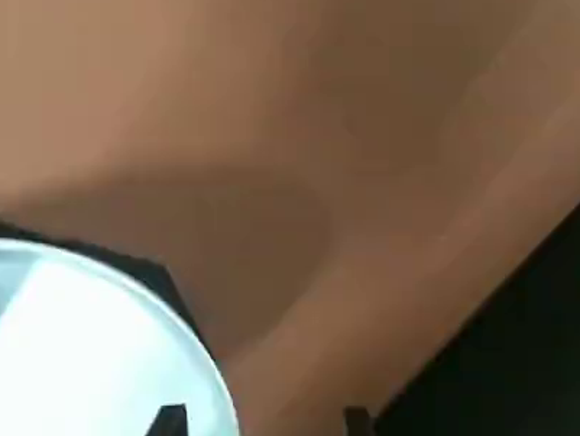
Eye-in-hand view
What distance is the point at (232, 317) from the camera at? Round it.
Answer:
39 centimeters from the camera.
What is the distance between the point at (453, 365) and the point at (29, 229), measured point to point? Round it.
Answer:
Straight line: 47 centimeters.
please estimate depth for the point at (453, 365)
Round it.
Answer:
59 centimeters from the camera.
How far is the point at (171, 367) from me, looking through this camera? Round it.
Answer:
Close to 26 centimeters.
Camera-to-point at (29, 229) range? Round it.
Answer:
27 centimeters, roughly.
What depth would a depth sensor at the camera report for the point at (282, 191)? Round it.
Answer:
Somewhere near 34 centimeters.
How far do you reckon the point at (232, 317) is from the point at (256, 18)? Round it.
Answer:
That's roughly 21 centimeters.
How much distance separates the camera from the point at (256, 18)? Round it.
Answer:
Somewhere near 26 centimeters.
